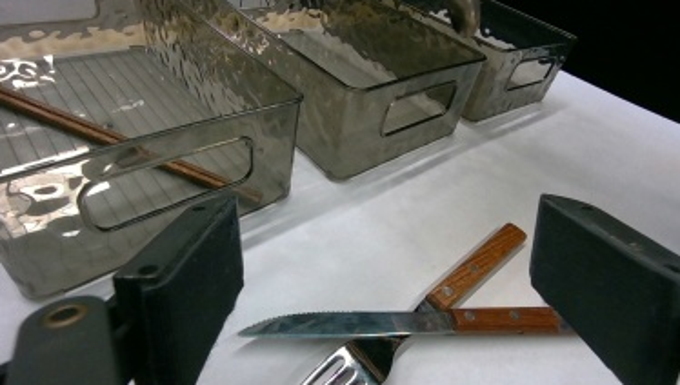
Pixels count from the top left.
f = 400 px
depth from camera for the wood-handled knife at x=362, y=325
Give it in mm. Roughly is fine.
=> 194mm or so.
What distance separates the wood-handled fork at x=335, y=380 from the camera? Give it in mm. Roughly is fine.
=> The depth is 169mm.
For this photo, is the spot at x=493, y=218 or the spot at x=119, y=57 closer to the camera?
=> The spot at x=493, y=218, by the look of it.
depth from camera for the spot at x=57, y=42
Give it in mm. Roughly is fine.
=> Estimated at 351mm.
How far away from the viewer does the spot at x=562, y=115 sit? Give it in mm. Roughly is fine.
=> The spot at x=562, y=115 sits about 441mm away.
